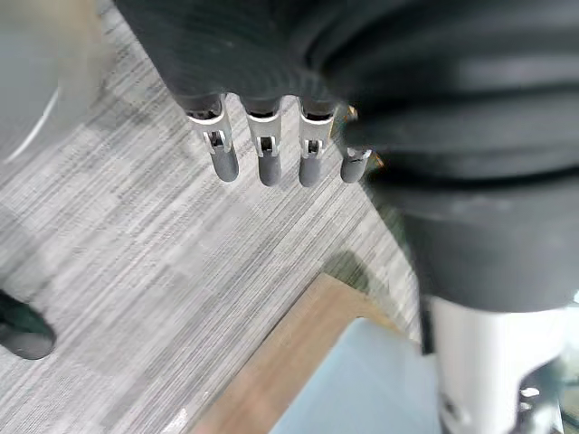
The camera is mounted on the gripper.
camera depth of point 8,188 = 414 mm.
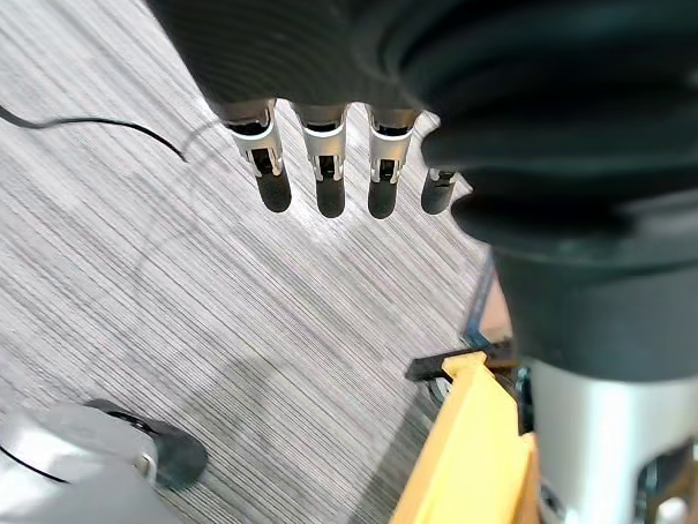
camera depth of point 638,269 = 41 mm.
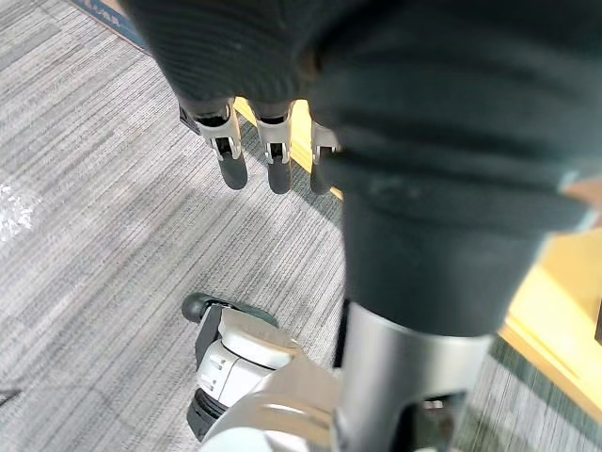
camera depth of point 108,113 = 531 mm.
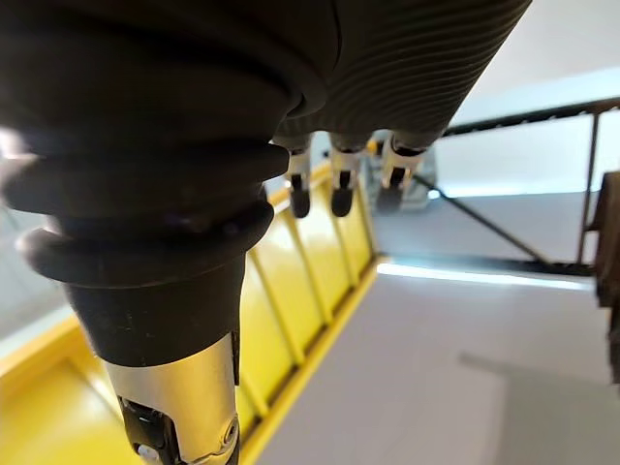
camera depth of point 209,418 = 85 mm.
